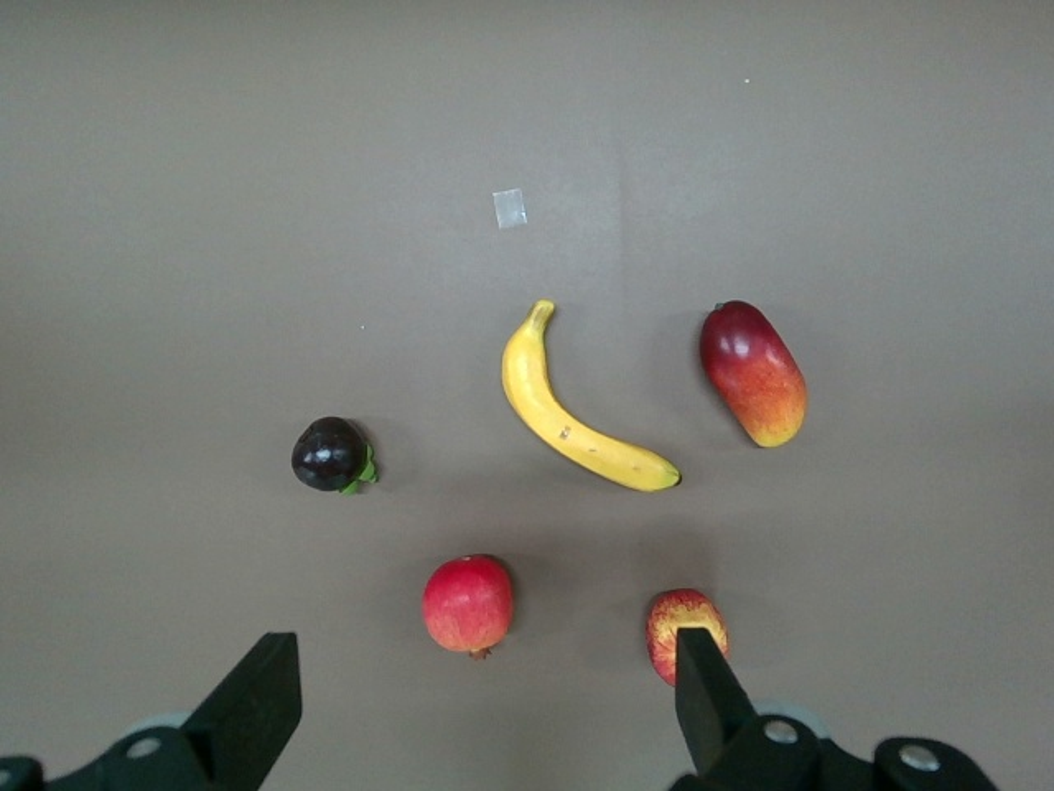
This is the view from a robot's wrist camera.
Approaching the banana to sweep it apart from the dark fruit at (331, 452): come at it from the left or right, in camera terms? Left.
After a left-right flip of the picture, where would the dark fruit at (331, 452) sit relative to the apple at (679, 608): left or right? Right.
If this photo were flipped left-to-right, would the apple appear to the right or left of the pomegranate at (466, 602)? Left.
Would pushing the banana to the right, as seen from the camera, move it toward the pomegranate? No.
